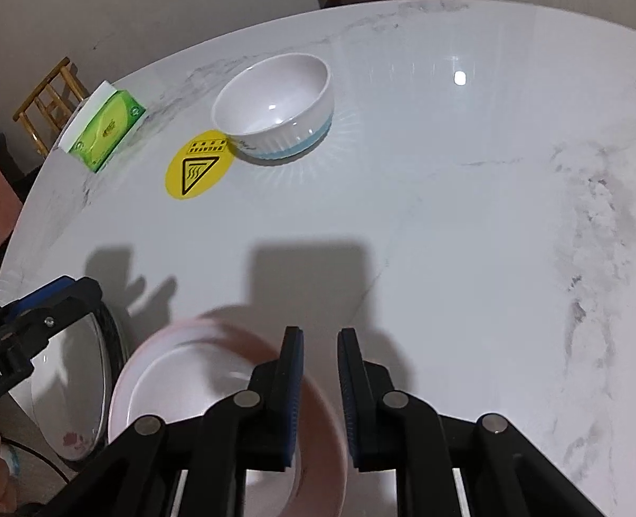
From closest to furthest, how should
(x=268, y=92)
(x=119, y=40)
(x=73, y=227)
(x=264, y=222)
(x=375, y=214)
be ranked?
1. (x=375, y=214)
2. (x=264, y=222)
3. (x=268, y=92)
4. (x=73, y=227)
5. (x=119, y=40)

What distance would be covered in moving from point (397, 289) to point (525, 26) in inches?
16.41

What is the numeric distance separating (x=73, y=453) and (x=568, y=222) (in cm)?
48.7

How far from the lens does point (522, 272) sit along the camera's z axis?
19.9 centimetres

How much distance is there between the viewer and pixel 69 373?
27.7 cm

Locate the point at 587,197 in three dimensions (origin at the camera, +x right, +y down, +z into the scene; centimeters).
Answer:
(22.6, -4.9, 19.8)

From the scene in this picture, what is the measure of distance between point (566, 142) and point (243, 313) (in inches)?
12.91

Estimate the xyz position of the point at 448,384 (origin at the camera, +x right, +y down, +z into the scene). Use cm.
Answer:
(8.5, 8.2, 18.9)

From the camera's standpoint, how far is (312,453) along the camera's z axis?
12.5 centimetres

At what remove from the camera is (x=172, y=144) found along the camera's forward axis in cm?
37.3

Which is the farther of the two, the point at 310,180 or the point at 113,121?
the point at 113,121

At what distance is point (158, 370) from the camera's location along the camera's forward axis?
0.565 ft

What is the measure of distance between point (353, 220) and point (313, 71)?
153 mm

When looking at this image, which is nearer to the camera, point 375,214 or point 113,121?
point 375,214

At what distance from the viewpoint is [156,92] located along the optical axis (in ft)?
1.52

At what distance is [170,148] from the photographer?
372 mm

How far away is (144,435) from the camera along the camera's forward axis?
61mm

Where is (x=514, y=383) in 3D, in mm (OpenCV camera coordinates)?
(130, 83, 174)

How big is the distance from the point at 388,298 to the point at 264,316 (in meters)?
0.10

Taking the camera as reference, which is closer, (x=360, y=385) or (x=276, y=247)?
(x=360, y=385)

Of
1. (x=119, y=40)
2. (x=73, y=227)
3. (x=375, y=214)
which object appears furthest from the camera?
(x=119, y=40)

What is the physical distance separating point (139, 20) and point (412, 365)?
1.39m

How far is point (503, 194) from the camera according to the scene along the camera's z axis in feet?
0.73
